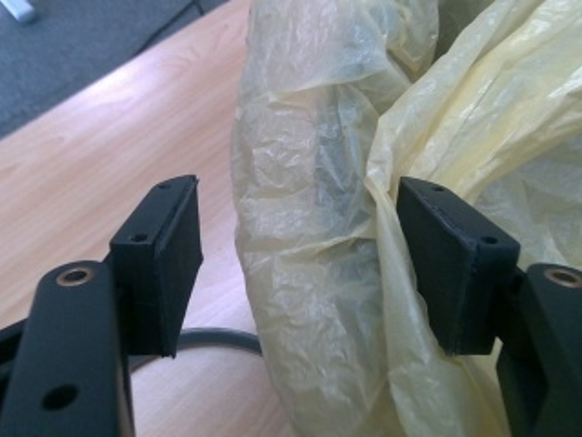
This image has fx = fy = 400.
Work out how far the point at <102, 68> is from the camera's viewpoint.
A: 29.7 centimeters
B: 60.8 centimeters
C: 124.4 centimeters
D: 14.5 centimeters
C
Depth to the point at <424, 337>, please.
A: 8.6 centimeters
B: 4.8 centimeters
A
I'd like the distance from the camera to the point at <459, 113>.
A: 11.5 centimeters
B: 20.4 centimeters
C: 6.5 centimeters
A
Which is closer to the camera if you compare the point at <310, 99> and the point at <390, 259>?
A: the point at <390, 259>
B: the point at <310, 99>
A
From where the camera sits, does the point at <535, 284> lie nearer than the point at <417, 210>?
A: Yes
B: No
A
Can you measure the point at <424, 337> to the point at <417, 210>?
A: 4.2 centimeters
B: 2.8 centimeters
B
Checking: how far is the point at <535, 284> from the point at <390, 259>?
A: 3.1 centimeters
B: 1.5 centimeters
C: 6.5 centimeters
A
